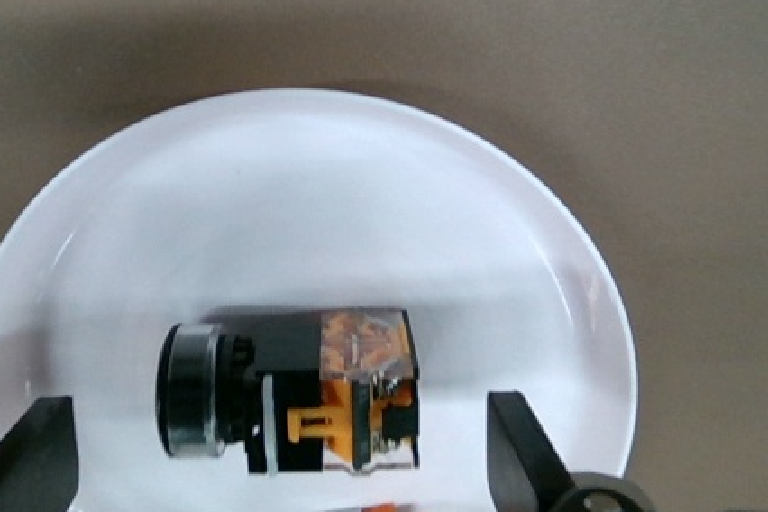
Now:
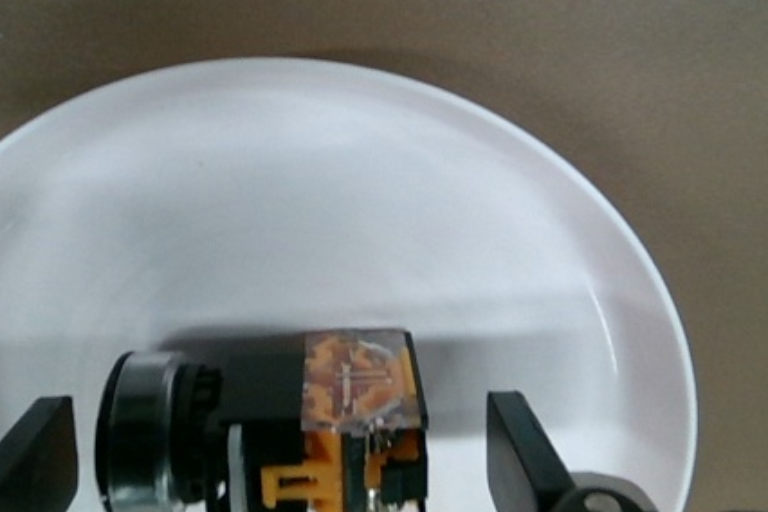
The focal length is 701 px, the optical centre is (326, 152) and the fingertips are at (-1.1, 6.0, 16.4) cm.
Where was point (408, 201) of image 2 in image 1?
[404, 202]
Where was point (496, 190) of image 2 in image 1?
[475, 194]
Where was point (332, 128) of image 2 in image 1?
[344, 144]
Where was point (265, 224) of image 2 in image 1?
[289, 220]
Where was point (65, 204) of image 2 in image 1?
[128, 206]
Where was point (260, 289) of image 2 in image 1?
[284, 273]
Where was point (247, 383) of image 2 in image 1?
[276, 345]
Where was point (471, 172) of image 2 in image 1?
[455, 178]
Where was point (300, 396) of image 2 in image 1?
[318, 356]
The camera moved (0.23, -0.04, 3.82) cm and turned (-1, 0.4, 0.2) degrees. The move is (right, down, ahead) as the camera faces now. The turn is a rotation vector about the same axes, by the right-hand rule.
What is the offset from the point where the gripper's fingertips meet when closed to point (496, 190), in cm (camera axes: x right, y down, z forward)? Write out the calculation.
Same point in image 1: (475, 194)
Lens distortion: small
Corrected for the turn = (475, 194) rotated by (1, -0.4, -0.2) degrees = (470, 181)
Parallax in x = 470 - 496 = -26 px
Pixels from centre = 470 - 326 = 144 px
Depth = (focal length × move right - pixels from centre × move ahead) / parallax = (701 × 0.23 - 144 × 3.82) / (-26) = (161.23 - 550.08) / (-26) = -388.85 / (-26) = 15.0 cm
Right of the camera = (x - centre x) × depth / focal length = (496 - 326) × 15.0 / 701 = 3.6 cm
Down from the camera = (y - centre y) × depth / focal length = (190 - 152) × 15.0 / 701 = 0.8 cm
From the fingertips = (right, down, depth) - fingertips = (3.6, 0.8, 15.0) - (-1.1, 6.0, 16.4) = (4.7, -5.2, -1.4) cm
Between the fingers? no
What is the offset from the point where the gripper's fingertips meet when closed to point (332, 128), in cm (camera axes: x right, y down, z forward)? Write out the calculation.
Same point in image 1: (344, 144)
Lens distortion: small
Corrected for the turn = (344, 144) rotated by (1, -0.4, -0.2) degrees = (339, 132)
Parallax in x = 339 - 332 = 7 px, too small to triangulate
Estimated depth ≈ 14.6 cm
Right of the camera = (x - centre x) × depth / focal length = (332 - 326) × 14.6 / 701 = 0.1 cm
Down from the camera = (y - centre y) × depth / focal length = (128 - 152) × 14.6 / 701 = -0.5 cm
From the fingertips = (right, down, depth) - fingertips = (0.1, -0.5, 14.6) - (-1.1, 6.0, 16.4) = (1.2, -6.5, -1.8) cm
Between the fingers? no
